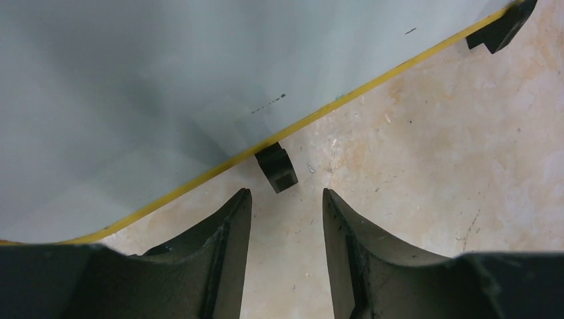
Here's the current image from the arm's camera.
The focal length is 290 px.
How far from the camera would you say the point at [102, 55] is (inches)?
2.5in.
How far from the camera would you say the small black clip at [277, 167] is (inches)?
5.3in.
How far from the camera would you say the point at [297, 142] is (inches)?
6.6in.
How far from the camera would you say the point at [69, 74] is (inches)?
2.5in.
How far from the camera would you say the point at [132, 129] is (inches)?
3.4in.
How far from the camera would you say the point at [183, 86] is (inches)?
3.3in.
